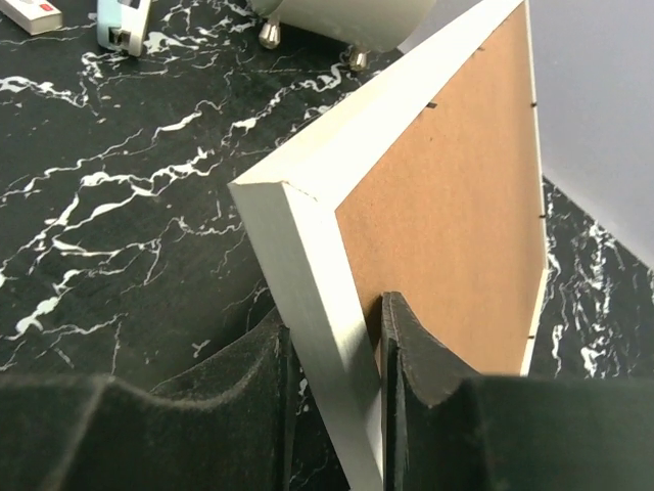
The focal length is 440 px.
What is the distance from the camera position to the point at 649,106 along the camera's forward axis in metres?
0.582

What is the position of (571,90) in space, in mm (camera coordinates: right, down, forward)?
(360, -228, 622)

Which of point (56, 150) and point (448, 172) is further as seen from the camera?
point (56, 150)

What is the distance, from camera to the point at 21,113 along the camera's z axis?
37.1cm

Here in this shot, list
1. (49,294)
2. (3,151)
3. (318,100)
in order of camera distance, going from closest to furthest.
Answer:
(49,294) < (3,151) < (318,100)

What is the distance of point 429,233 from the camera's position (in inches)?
6.93

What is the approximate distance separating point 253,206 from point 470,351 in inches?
6.89

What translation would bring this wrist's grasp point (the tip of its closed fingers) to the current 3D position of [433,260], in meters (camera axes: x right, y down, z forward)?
(0.040, -0.013, 0.031)

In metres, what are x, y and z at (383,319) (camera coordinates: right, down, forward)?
(0.016, 0.021, 0.126)

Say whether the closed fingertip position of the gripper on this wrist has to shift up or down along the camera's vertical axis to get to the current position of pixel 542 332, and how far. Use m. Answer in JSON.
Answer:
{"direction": "down", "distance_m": 0.084}

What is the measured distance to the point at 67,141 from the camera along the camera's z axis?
1.227 ft

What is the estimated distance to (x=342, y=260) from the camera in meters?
0.113

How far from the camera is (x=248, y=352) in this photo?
0.307 feet

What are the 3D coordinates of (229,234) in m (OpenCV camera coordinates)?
(-0.083, -0.009, 0.392)

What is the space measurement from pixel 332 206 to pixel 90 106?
0.373 metres

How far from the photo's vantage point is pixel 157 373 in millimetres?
311

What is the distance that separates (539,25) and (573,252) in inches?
12.80

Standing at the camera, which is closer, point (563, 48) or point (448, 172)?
point (448, 172)

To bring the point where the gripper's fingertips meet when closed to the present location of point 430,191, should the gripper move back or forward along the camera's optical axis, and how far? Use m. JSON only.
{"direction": "forward", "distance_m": 0.025}

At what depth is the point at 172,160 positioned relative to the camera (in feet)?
1.337

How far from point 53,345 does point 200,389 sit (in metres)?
0.275

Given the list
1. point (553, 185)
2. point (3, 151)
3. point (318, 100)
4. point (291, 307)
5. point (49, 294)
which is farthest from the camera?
point (553, 185)

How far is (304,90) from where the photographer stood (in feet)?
1.773

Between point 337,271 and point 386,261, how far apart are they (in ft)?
0.113

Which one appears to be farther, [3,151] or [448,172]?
[3,151]

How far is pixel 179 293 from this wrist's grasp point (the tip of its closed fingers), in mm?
230

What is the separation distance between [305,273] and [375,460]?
0.069m
